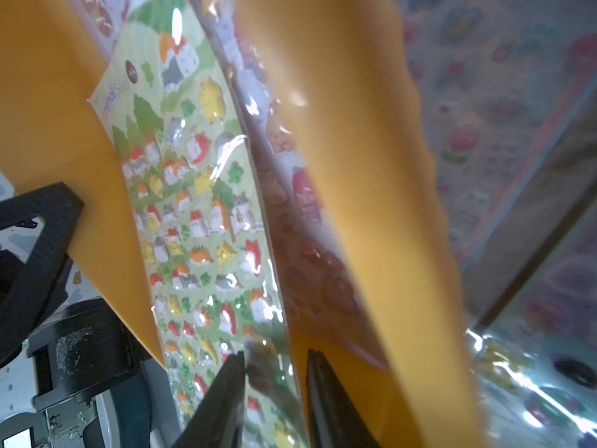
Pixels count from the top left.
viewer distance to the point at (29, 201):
9.9 cm
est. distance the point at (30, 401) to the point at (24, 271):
23.2 cm
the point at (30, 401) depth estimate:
22.3 cm
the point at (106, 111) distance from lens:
12.0 cm
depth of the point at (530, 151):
9.9 cm
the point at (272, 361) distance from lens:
9.2 cm
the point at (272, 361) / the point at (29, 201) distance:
12.1 cm
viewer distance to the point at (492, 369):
11.4 cm
